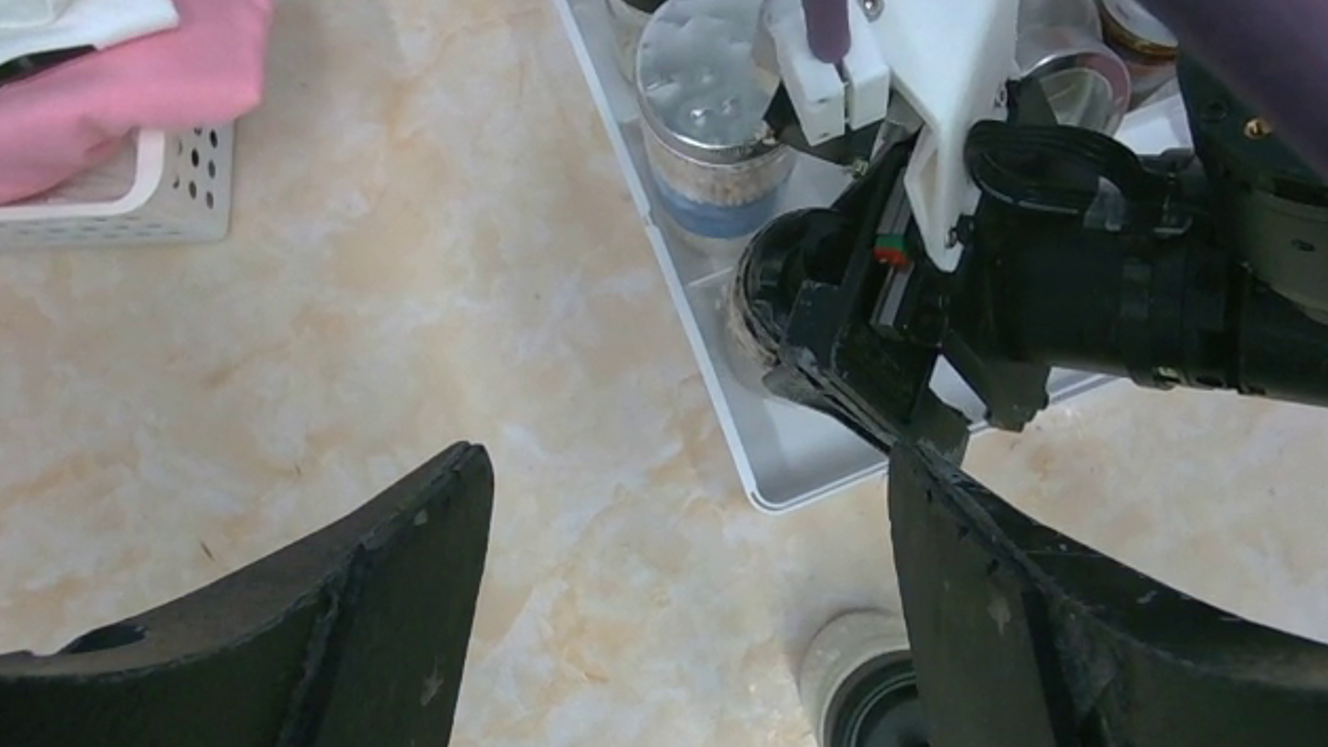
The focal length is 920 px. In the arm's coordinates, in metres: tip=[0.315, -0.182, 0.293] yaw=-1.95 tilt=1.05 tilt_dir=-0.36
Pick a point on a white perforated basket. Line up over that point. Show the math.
White perforated basket: at (176, 184)
Where the gripper would land: (705, 494)
Gap right in the image ≈ -0.229 m
Gap up in the image ≈ 0.131 m
Image right, in the arm's axes = (cos(yaw), sin(yaw)) = (cos(-1.95), sin(-1.95)) = (-0.370, -0.929)
Image up, in the arm's axes = (-sin(yaw), cos(yaw)) = (0.929, -0.370)
Move = gap right × image right + gap up × image up = -0.229 × (-0.370, -0.929) + 0.131 × (0.929, -0.370) = (0.206, 0.164) m
Target = tip + move = (0.315, -0.182) + (0.206, 0.164) = (0.521, -0.018) m
Distance to move = √(0.206² + 0.164²) = 0.263 m
Lined up before the move (within 0.02 m)? 0.263 ≥ 0.02, so no
